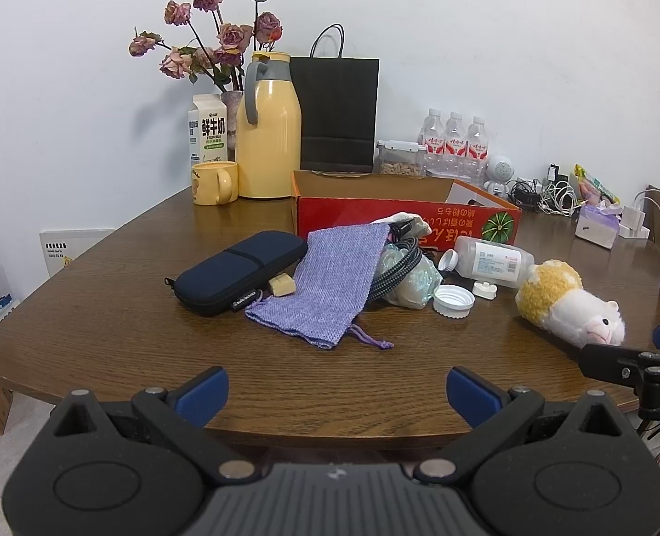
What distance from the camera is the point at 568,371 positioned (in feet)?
0.76

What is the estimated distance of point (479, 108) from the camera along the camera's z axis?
0.83m

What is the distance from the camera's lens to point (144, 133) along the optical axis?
87.2 centimetres

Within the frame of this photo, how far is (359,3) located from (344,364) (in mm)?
921

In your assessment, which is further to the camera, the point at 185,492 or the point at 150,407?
the point at 150,407

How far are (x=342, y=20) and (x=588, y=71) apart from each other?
0.80 m

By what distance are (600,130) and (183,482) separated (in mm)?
1295

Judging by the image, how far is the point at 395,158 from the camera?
0.78 meters

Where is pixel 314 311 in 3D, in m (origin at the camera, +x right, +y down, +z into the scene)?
(-0.013, 0.037, 0.291)

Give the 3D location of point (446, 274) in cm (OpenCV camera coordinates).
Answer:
(13.9, 0.7, 39.5)

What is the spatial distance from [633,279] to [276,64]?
2.621 feet

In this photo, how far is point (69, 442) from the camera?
2.08 inches

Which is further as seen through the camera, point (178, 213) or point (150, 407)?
point (178, 213)

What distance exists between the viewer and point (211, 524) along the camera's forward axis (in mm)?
41

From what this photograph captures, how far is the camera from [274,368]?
236mm

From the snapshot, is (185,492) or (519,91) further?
(519,91)

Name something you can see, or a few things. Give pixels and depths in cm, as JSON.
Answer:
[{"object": "white wall", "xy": [525, 70], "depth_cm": 76.4}, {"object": "flowers", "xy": [235, 37], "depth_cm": 59.1}]

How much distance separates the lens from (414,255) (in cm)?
29.9
